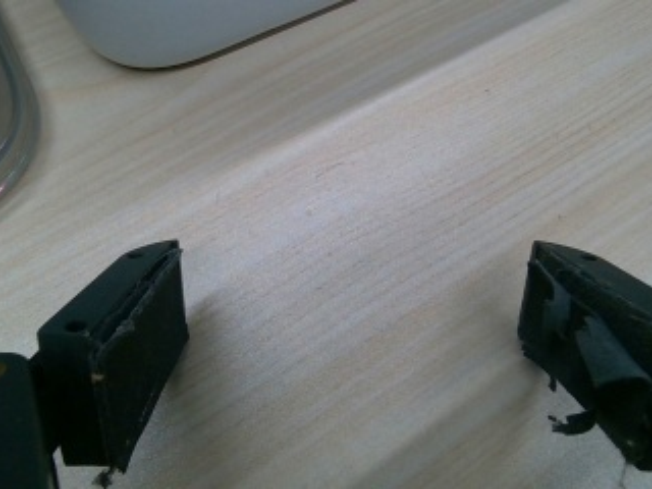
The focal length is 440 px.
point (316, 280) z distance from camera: 109 millimetres
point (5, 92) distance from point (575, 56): 184 millimetres
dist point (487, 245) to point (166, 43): 119 millimetres
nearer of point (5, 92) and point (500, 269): point (500, 269)
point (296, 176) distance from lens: 124 millimetres
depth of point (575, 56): 148 millimetres
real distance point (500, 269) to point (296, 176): 59 millimetres
